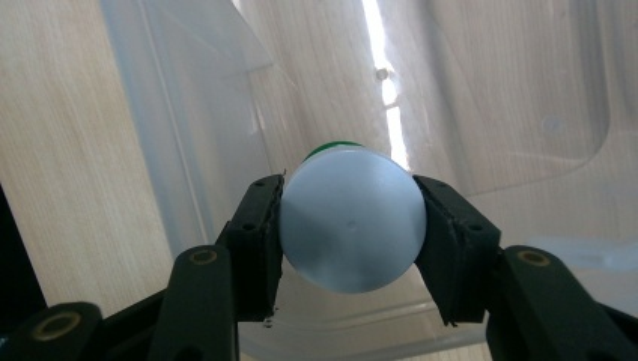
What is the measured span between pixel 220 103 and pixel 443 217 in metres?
0.134

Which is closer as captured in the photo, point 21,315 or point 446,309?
point 446,309

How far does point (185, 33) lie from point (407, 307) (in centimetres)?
18.9

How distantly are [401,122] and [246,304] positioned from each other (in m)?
0.126

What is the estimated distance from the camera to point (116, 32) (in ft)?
0.556

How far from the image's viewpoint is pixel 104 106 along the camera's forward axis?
6.87 inches

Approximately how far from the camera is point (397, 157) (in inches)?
6.76

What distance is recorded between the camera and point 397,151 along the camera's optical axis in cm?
17.1

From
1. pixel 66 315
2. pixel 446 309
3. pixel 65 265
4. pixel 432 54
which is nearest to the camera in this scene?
pixel 66 315

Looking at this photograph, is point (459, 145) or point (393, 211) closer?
point (393, 211)

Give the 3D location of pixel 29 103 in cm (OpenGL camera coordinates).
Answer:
(-15.7, 4.2, -17.6)

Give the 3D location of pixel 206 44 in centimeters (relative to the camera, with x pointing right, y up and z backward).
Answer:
(-5.8, 7.0, -16.8)

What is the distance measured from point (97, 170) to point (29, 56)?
6.9 centimetres

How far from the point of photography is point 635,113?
0.541ft

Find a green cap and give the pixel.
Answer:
(333, 145)

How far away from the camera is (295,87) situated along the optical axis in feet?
0.555

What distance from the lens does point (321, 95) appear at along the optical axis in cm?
16.9

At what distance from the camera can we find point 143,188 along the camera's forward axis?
0.180m
